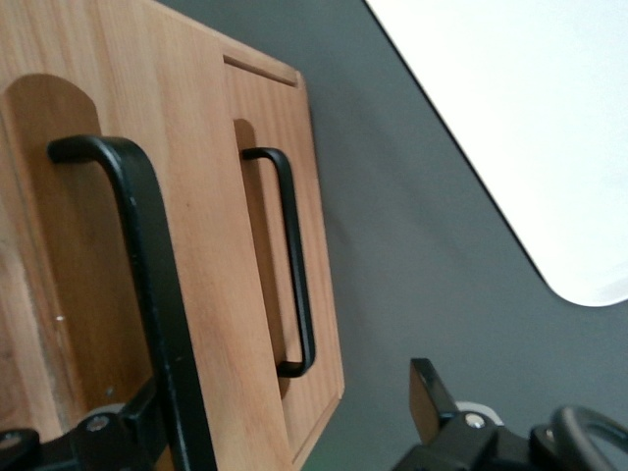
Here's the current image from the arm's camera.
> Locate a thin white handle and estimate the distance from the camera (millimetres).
no thin white handle in view
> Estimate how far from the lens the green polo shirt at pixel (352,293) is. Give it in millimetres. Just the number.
green polo shirt not found
> Is point (48,303) in excess of 74 millimeters from the lens?
yes
> Quick one: depth of the thin black bar handle at pixel (148,286), in millimetres? Just the number.
116
